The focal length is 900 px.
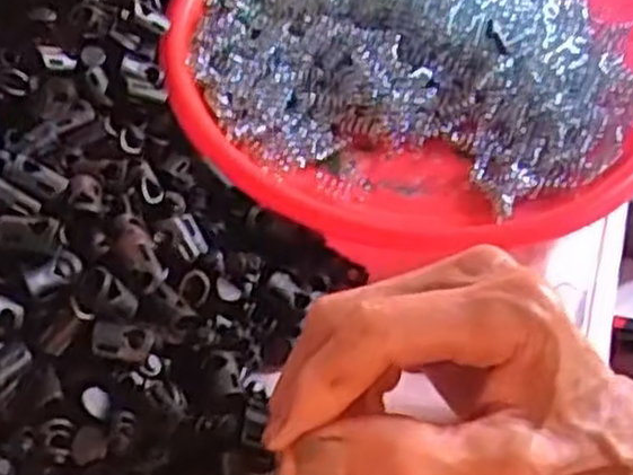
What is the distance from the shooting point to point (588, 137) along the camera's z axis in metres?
0.394

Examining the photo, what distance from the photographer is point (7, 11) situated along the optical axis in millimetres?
421

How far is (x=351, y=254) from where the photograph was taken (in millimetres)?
357

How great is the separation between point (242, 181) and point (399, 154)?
0.078 metres

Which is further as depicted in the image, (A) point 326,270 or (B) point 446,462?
(A) point 326,270

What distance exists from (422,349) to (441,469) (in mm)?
33

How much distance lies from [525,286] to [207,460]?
11.7 centimetres

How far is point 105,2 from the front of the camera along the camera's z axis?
42.0 cm

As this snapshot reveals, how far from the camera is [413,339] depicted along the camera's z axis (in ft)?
0.816

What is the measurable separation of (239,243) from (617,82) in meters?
0.189

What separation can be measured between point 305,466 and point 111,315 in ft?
0.280

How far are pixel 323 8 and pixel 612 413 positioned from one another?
225 mm

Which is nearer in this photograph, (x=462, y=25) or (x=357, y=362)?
(x=357, y=362)

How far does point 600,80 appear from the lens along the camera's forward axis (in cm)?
40.7

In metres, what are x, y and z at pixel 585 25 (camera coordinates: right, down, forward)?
(0.128, -0.101, 0.427)

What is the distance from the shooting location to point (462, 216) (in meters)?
0.372

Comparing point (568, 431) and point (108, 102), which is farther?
point (108, 102)

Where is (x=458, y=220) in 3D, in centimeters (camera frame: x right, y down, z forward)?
(5.8, -0.7, 36.8)

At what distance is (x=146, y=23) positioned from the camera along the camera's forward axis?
40.1 cm

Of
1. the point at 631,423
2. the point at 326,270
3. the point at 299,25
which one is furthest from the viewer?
the point at 299,25

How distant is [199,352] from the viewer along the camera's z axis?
0.313 m

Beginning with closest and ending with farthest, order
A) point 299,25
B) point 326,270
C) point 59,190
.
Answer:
1. point 59,190
2. point 326,270
3. point 299,25

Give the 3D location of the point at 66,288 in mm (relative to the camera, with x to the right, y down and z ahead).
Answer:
(-82, 17, 300)
